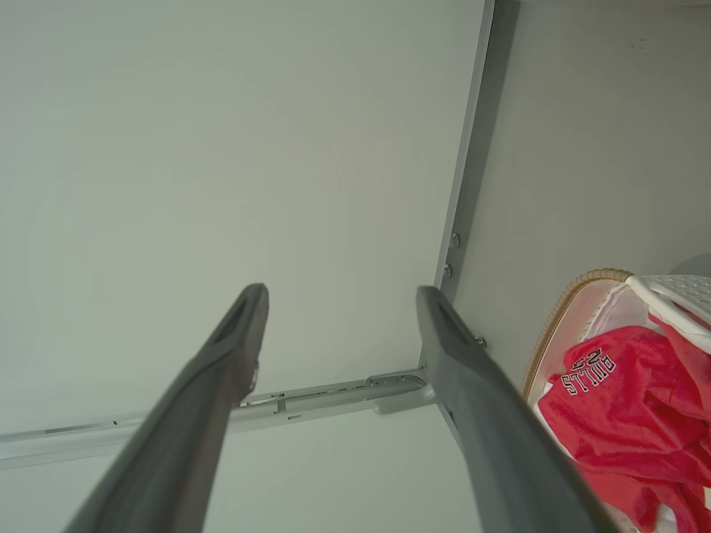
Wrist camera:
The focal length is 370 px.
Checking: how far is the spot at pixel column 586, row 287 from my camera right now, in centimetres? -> 41.9
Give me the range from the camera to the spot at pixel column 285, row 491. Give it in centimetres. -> 75.2
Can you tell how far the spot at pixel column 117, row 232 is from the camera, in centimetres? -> 68.7
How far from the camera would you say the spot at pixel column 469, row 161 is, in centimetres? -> 89.6
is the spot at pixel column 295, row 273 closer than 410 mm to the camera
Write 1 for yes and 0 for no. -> 0
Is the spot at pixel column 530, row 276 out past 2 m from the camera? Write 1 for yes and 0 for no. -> 0
